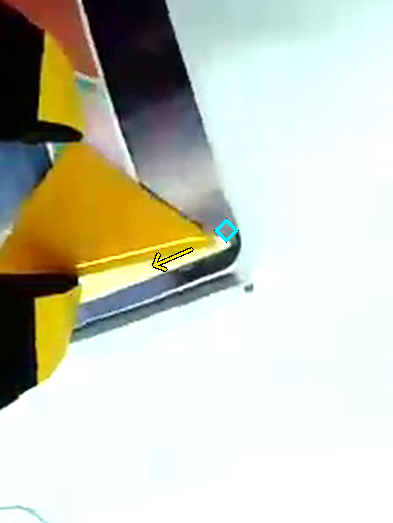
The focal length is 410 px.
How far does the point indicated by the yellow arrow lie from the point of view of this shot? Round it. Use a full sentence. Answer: From where the picture was taken, the point indicated by the yellow arrow is about 5 in away.
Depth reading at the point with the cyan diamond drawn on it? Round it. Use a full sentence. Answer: The z-distance from the camera to the point with the cyan diamond drawn on it is 6 in.
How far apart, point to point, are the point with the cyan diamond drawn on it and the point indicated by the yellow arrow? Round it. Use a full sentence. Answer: distance from the point with the cyan diamond drawn on it to the point indicated by the yellow arrow is roughly 1 in
